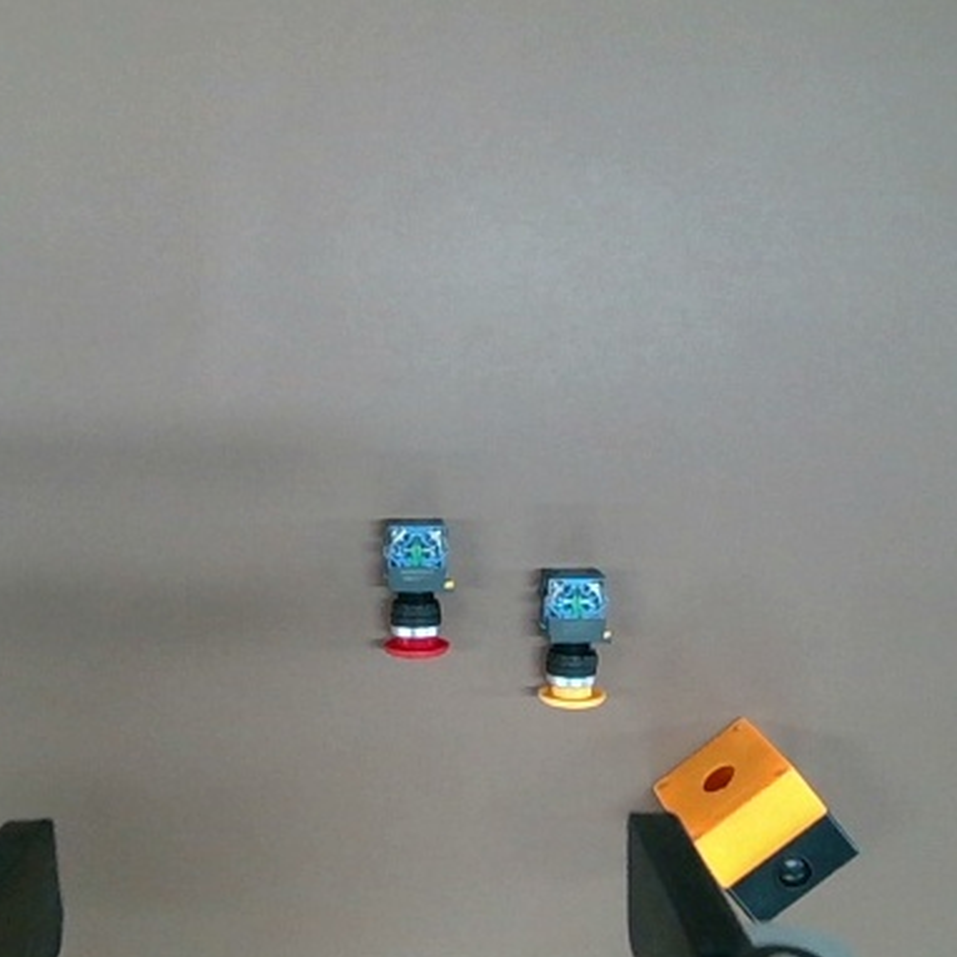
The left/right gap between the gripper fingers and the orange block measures 195 mm right.
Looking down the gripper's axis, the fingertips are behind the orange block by 348 mm.
